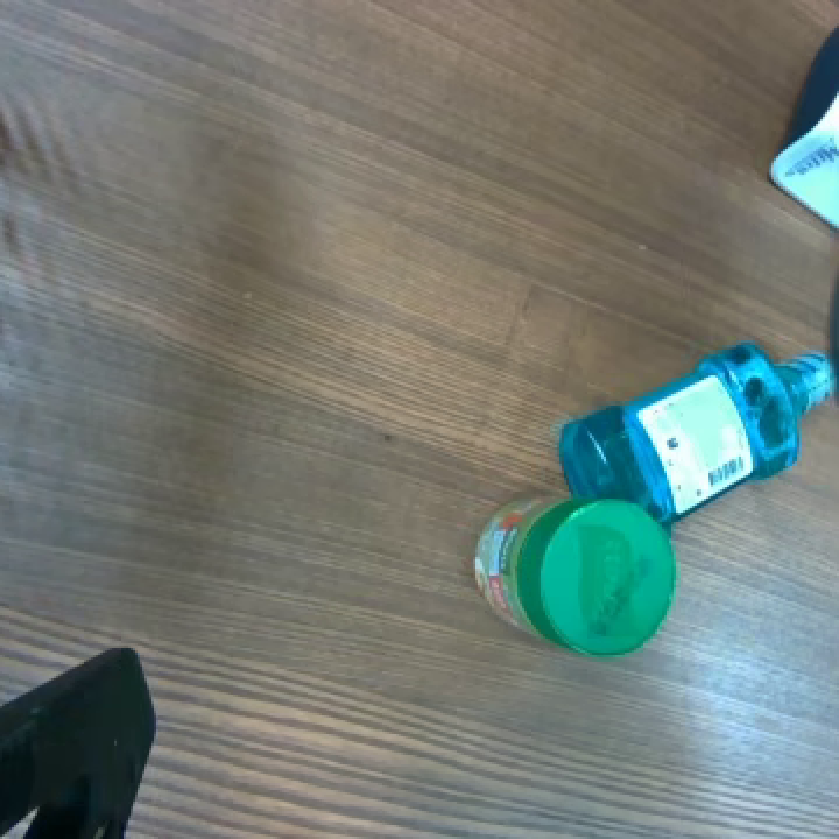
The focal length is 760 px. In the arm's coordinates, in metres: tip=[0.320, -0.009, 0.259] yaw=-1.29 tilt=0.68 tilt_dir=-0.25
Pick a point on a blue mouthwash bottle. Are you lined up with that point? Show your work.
Blue mouthwash bottle: pixel (663, 450)
Where the gripper would land, going straight down: (301, 557)
Gap right in the image ~ 0.172 m
Gap up in the image ~ 0.055 m
Image right, in the arm's axes = (cos(yaw), sin(yaw)) = (cos(-1.29), sin(-1.29)) = (0.277, -0.961)
Image up, in the arm's axes = (-sin(yaw), cos(yaw)) = (0.961, 0.277)
Move = gap right * image right + gap up * image up = 0.172 * (0.277, -0.961) + 0.055 * (0.961, 0.277) = (0.100, -0.150) m
New position = tip + move = (0.320, -0.009) + (0.100, -0.150) = (0.420, -0.159) m
Length of the move = sqrt(0.100**2 + (-0.150)**2) = 0.180 m
Lined up (within 0.02 m)? 0.180 >= 0.02, so no
